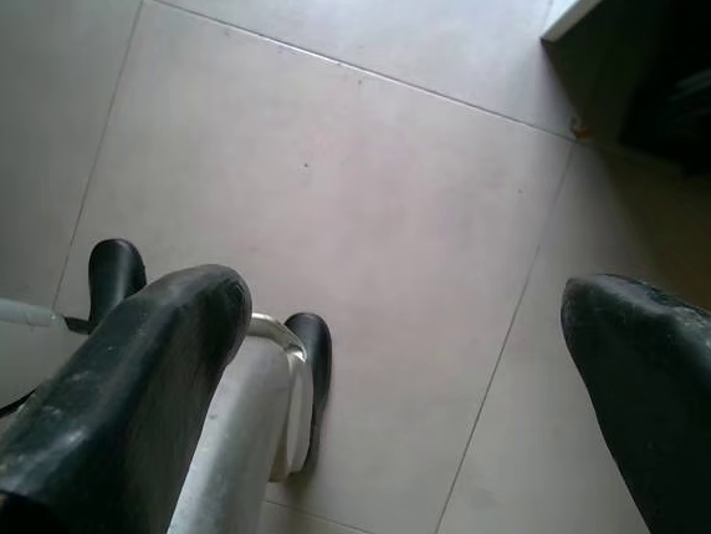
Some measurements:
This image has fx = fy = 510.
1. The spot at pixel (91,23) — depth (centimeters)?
63.0
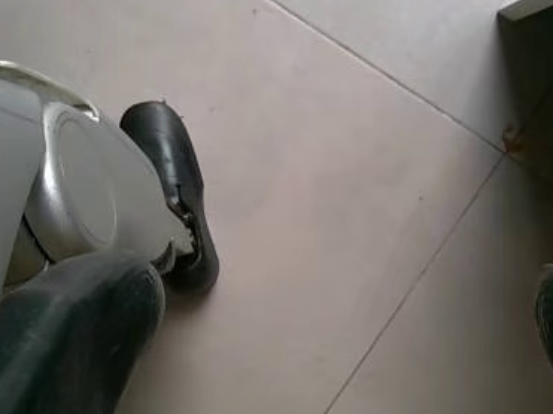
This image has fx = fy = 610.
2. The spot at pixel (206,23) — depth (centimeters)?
59.5
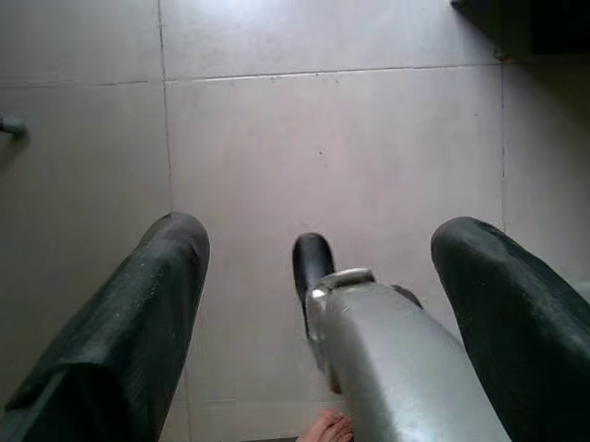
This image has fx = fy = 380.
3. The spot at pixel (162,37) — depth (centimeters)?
67.0
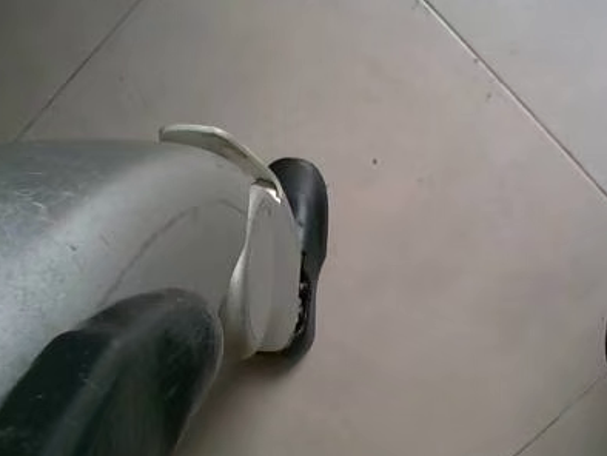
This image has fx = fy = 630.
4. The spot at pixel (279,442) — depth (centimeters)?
64.0
